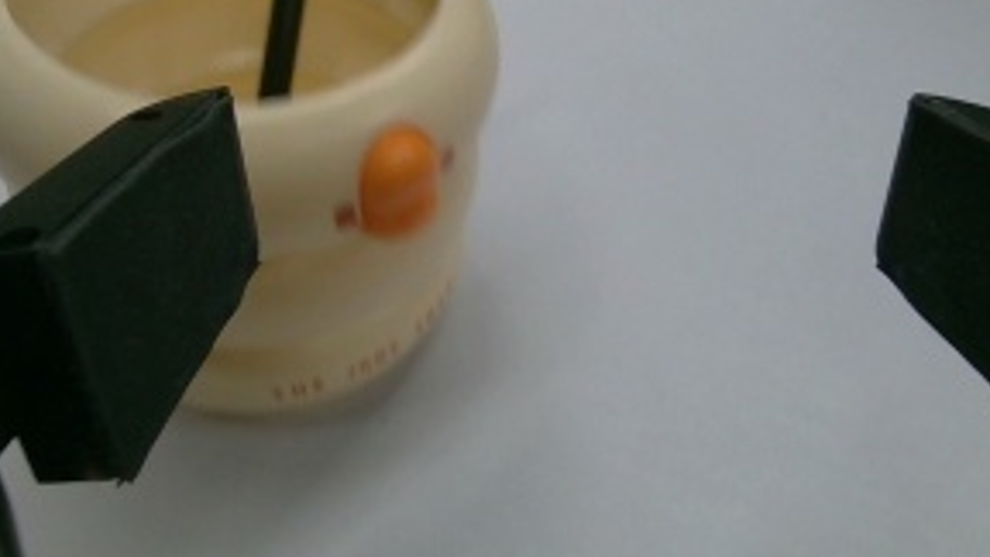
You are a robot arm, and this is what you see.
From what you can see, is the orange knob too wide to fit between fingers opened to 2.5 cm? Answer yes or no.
no

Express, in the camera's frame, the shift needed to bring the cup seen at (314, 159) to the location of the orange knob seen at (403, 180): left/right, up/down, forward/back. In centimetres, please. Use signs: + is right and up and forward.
1.4, -0.3, 0.6

